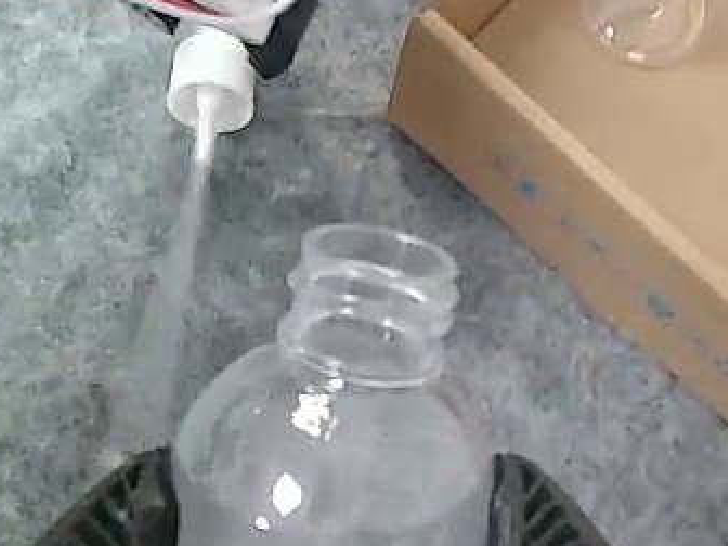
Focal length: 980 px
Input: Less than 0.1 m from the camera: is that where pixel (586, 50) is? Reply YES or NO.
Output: NO.
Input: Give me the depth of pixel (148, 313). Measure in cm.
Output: 26.5 cm.
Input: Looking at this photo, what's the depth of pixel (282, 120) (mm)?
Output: 286 mm.
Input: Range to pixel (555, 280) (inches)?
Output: 10.9 in.
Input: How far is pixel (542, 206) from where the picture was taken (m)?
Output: 0.257 m.
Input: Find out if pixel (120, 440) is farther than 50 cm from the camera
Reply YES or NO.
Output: NO.
